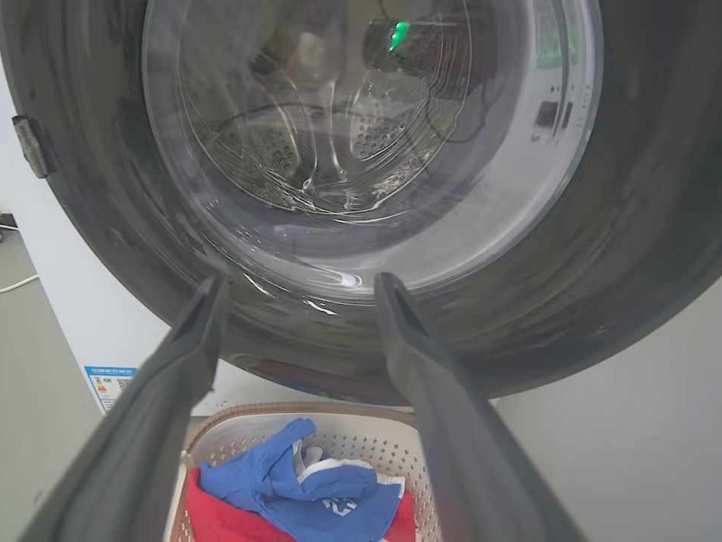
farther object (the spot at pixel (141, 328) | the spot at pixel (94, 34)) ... the spot at pixel (141, 328)
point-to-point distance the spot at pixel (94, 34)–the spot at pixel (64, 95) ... 5.0 centimeters
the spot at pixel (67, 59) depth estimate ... 23.2 centimeters
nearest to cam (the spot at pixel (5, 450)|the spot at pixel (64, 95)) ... the spot at pixel (64, 95)
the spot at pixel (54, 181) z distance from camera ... 26.8 centimeters
